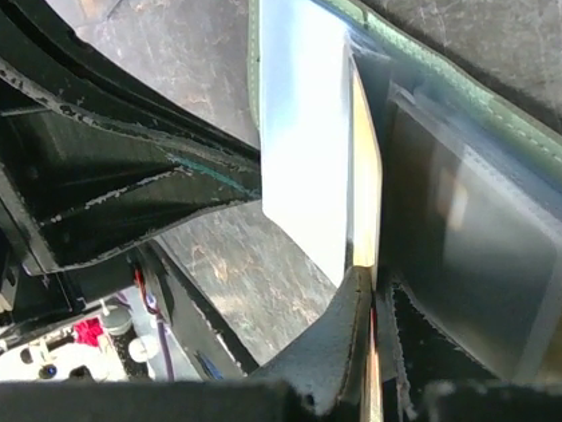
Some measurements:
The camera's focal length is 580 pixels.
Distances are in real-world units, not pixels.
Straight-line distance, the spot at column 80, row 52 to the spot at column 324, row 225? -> About 0.094 meters, straight-line.
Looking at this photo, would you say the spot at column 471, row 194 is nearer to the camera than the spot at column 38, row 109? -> Yep.
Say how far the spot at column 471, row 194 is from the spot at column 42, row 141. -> Looks like 0.133 meters.
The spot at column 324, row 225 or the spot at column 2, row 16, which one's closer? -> The nearer one is the spot at column 2, row 16.
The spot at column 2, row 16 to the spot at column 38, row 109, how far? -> It's about 0.025 meters.
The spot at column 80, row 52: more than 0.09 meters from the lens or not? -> Yep.
